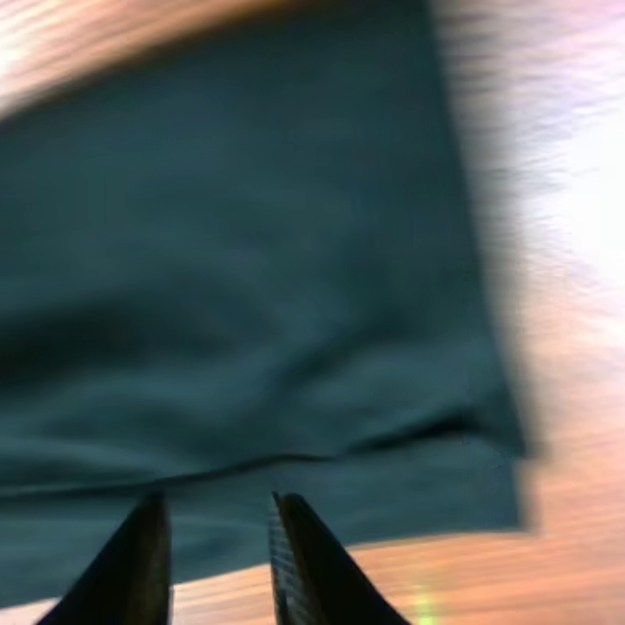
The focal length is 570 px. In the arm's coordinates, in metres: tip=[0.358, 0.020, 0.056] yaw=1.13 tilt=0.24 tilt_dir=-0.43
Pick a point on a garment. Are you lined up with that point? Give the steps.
Garment: at (146, 302)
Spot straight below the gripper: (233, 293)
Error right in the picture ~ -0.022 m
Error up in the picture ~ -0.003 m
Picture right, in the arm's axes = (cos(yaw), sin(yaw)) = (cos(1.13), sin(1.13)) = (0.427, 0.904)
Picture up, in the arm's axes = (-sin(yaw), cos(yaw)) = (-0.904, 0.427)
Move = error right * picture right + error up * picture up = -0.022 * (0.427, 0.904) + (-0.003) * (-0.904, 0.427) = (-0.007, -0.021) m
New position = tip + move = (0.358, 0.020) + (-0.007, -0.021) = (0.351, -0.001) m
Length of the move = sqrt((-0.007)**2 + (-0.021)**2) = 0.022 m
Lined up (within 0.02 m)? 0.022 >= 0.02, so no
